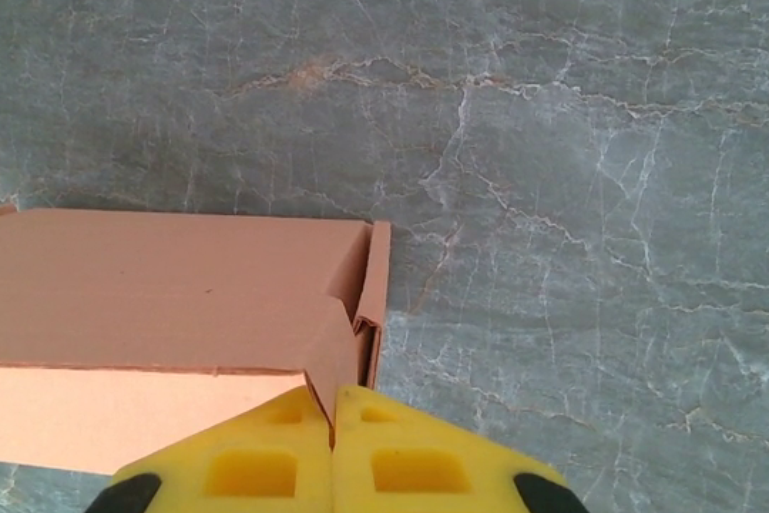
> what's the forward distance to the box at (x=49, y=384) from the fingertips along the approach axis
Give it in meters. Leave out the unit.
0.015
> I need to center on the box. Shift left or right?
left
